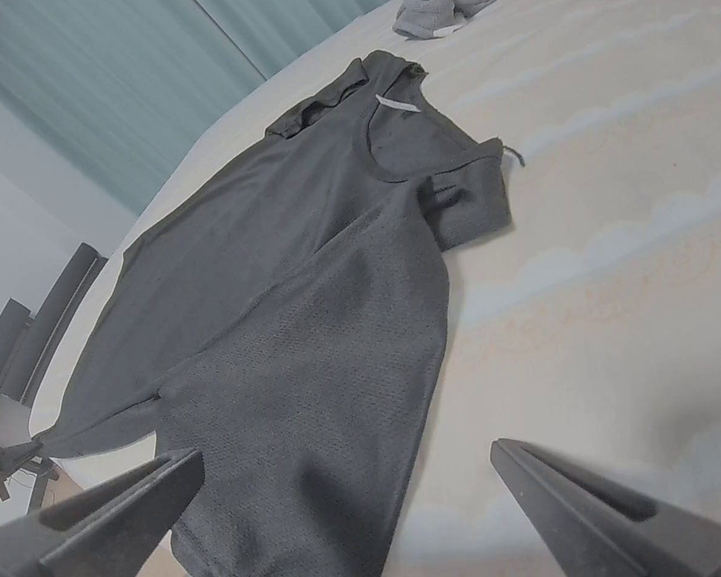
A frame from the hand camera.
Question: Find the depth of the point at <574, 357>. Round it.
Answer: Approx. 9cm.

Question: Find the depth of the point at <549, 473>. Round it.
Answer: Approx. 6cm.

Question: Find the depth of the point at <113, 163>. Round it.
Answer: Approx. 180cm.

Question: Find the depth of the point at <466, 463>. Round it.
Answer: Approx. 9cm.

